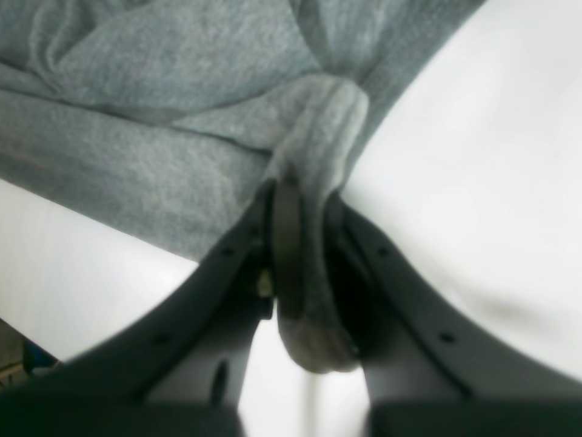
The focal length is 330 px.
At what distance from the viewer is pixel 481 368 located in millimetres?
50

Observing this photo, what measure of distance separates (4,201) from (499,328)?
1.168 feet

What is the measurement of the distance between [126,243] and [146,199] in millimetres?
48

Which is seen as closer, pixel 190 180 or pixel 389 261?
pixel 389 261

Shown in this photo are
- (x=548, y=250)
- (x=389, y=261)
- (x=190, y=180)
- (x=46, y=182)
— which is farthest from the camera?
(x=46, y=182)

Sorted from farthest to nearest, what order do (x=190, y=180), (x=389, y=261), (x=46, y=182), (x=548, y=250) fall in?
(x=46, y=182)
(x=190, y=180)
(x=548, y=250)
(x=389, y=261)

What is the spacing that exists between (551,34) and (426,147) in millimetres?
53

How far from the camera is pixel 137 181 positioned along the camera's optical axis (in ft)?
0.584

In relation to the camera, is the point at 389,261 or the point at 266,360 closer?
the point at 389,261

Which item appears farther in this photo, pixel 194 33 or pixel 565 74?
pixel 194 33

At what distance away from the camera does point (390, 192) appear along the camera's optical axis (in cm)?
13.6

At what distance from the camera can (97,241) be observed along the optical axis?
22.8 cm

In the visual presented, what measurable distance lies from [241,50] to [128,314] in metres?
0.176

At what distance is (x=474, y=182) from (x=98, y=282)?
23.5 cm

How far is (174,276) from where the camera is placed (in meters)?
0.185

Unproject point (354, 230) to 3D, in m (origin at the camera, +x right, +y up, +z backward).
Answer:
(0.018, -0.003, -0.092)

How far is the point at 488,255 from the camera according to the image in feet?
0.397

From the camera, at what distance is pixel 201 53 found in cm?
14.6

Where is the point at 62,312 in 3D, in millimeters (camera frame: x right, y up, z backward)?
(-171, -71, -257)

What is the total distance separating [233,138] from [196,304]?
0.093 metres

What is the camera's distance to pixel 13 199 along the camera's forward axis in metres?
0.274

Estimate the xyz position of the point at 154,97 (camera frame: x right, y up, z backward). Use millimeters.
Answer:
(-65, 58, -163)

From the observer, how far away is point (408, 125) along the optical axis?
0.129 metres
